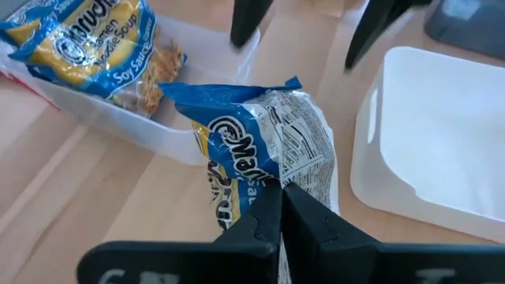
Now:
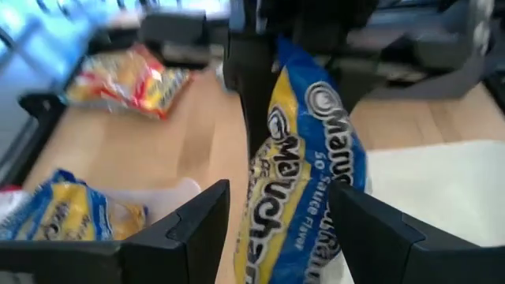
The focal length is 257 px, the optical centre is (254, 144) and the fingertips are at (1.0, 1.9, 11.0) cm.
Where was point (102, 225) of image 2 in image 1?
[145, 38]
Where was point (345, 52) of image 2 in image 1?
out of view
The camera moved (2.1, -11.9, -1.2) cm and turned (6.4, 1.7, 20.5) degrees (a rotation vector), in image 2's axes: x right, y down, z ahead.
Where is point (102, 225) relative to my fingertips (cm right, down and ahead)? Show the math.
Match in image 1: (145, 38)
Lens distortion: small
With the camera's turn undone = (145, 38) rotated by (-6.4, -1.7, -20.5) degrees = (115, 113)
Parallax in y = 113 - 225 = -112 px
Pixels from centre = 113 - 144 = -31 px
Depth = (focal length * move down - pixels from centre * move ahead) / parallax = (257 * (-11.9) - (-31) * (-1.2)) / (-112) = (-3058.3 - 37.2) / (-112) = -3095.5 / (-112) = 27.6 cm
Right of the camera: about -16.6 cm
Down from the camera: about 8.8 cm
Offset = (right, down, depth) - fingertips = (-16.6, 8.8, 27.6) - (1.0, 1.9, 11.0) = (-17.6, 6.9, 16.6) cm
Is that point where the fingertips would close? no
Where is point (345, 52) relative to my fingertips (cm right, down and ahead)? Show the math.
Match in image 1: out of view, so can't triangulate
Depth by eye: about 15.6 cm
Right of the camera = (x - centre x) * depth / focal length = (345 - 254) * 15.6 / 257 = 5.5 cm
Down from the camera = (y - centre y) * depth / focal length = (52 - 144) * 15.6 / 257 = -5.6 cm
Offset = (right, down, depth) - fingertips = (5.5, -5.6, 15.6) - (1.0, 1.9, 11.0) = (4.5, -7.5, 4.6) cm
Is that point where the fingertips would close? no
